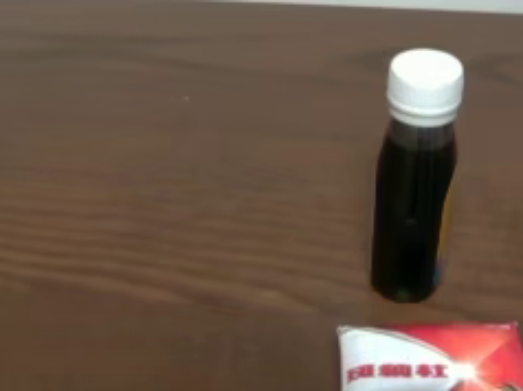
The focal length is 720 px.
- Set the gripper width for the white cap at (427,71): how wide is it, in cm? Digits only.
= 2.9
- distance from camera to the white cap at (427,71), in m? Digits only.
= 0.281
